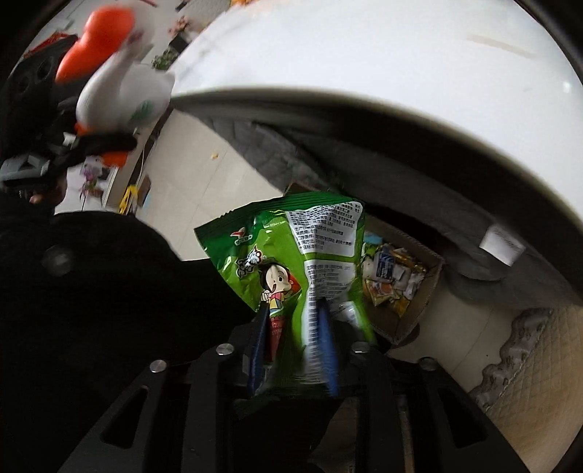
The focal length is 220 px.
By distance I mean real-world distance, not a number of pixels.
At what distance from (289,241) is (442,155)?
101 millimetres

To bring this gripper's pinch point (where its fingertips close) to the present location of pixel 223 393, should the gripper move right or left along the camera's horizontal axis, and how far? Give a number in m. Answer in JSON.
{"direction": "left", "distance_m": 0.022}

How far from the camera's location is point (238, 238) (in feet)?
0.394

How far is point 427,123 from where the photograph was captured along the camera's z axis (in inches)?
3.09

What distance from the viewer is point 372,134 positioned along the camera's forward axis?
130 millimetres

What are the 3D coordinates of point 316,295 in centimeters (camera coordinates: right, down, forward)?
(1.1, 2.1, 10.6)

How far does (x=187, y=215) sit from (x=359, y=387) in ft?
5.031

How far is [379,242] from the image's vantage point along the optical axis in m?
0.665

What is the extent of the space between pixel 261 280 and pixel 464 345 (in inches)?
31.27

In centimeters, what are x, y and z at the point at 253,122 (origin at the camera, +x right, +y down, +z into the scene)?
(-5.0, -16.1, 24.2)

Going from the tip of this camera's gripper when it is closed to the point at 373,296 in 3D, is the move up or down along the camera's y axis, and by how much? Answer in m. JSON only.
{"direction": "down", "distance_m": 0.097}

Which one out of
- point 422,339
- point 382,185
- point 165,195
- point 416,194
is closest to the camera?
point 416,194

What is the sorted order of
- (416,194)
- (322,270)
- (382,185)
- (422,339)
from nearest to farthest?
(322,270) → (416,194) → (382,185) → (422,339)

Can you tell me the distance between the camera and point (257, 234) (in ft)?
0.386

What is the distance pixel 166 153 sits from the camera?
171.9cm

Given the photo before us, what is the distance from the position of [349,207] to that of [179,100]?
0.304 meters

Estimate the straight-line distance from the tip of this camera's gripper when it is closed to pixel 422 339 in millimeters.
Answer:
714

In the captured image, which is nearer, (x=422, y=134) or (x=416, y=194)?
(x=422, y=134)

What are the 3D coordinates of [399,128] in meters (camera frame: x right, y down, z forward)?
(0.059, -0.069, 0.101)

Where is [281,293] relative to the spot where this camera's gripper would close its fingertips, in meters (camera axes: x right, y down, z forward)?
(-0.007, -0.016, -0.019)

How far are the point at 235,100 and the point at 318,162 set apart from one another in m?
0.141

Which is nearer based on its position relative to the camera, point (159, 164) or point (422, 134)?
point (422, 134)

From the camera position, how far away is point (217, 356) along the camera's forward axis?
0.069m

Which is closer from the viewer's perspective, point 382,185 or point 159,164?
point 382,185

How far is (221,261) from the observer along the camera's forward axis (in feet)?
0.388

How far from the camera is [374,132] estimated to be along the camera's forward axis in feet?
0.409

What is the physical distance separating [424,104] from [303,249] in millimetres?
92
